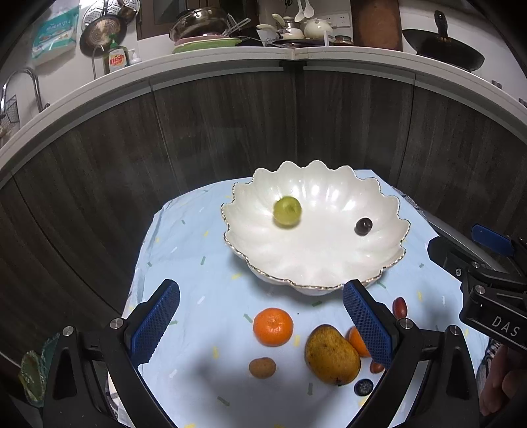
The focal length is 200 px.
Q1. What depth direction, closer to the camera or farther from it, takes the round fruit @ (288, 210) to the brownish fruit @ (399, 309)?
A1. closer

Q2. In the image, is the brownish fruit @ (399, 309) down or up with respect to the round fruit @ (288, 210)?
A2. down

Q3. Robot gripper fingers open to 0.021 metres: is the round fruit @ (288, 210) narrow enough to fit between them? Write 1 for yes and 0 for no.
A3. 0

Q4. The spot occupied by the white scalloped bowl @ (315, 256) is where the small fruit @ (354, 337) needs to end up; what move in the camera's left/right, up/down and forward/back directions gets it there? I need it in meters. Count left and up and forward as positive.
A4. (0.017, 0.072, 0.120)

